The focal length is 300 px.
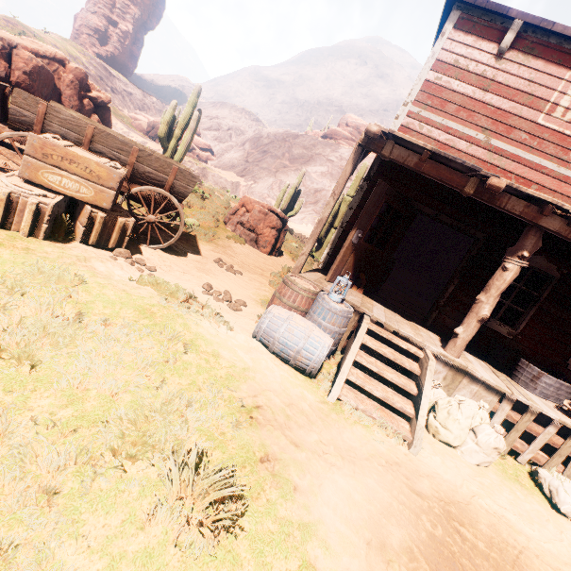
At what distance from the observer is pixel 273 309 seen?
170 inches

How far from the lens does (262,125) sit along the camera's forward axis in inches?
2576

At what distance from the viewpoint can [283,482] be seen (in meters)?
2.47

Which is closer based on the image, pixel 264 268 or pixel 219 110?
pixel 264 268

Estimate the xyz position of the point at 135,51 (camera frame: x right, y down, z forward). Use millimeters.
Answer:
(-26905, -42113, 54252)

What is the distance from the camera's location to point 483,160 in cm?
621

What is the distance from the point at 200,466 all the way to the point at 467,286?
647cm

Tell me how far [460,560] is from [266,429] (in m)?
2.00

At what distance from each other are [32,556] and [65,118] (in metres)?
5.41

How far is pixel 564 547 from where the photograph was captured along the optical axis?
3461 millimetres

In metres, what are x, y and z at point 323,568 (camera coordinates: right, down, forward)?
(0.26, 1.93, 2.09)

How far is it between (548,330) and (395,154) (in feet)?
16.6

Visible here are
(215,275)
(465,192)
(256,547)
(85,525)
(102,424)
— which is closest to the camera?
(85,525)

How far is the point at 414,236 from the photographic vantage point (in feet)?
46.0

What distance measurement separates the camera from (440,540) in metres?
2.72

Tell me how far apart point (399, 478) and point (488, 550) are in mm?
941

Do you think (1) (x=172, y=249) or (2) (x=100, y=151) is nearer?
(2) (x=100, y=151)

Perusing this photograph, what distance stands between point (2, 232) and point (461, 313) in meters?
8.02

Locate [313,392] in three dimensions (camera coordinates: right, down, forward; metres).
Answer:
(0.37, 1.37, 3.91)

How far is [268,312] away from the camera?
425 centimetres

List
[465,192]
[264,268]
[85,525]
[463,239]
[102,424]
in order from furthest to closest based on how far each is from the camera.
1. [463,239]
2. [264,268]
3. [465,192]
4. [102,424]
5. [85,525]

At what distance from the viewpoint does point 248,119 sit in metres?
63.3

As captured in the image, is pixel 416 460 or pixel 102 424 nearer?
pixel 102 424
